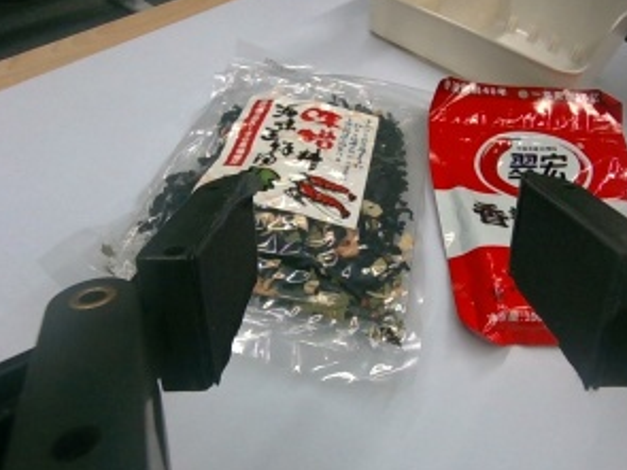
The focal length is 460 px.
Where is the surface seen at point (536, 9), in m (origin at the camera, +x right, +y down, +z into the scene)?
(0.231, -0.234, 0.454)

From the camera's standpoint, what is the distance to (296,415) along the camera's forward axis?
22.6 centimetres

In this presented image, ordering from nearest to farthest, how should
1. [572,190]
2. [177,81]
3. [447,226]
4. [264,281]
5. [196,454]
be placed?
[572,190] → [196,454] → [264,281] → [447,226] → [177,81]

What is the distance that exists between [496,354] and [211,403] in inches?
6.00

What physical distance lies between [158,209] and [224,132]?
0.267 feet

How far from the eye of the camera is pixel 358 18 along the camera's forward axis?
1.613ft

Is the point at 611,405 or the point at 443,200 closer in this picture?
the point at 611,405

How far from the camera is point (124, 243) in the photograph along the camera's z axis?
0.882 feet

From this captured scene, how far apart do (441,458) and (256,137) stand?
227 mm

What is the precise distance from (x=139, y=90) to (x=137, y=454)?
387 mm

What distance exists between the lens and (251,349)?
24.0 cm

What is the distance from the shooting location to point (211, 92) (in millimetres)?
391

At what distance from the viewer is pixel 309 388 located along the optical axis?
234 mm

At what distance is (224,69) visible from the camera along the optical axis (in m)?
0.41

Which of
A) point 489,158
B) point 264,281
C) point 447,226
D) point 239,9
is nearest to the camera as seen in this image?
point 264,281

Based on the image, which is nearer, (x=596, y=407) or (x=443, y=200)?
(x=596, y=407)

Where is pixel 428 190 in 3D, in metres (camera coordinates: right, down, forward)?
(0.083, -0.032, 0.327)

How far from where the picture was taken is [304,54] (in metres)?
0.44

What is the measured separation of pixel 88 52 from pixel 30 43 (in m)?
1.53

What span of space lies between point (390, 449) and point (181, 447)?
0.10 meters

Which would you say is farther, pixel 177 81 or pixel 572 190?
pixel 177 81

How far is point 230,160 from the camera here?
309 mm

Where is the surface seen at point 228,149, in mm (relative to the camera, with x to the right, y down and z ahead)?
(-57, -58, 318)
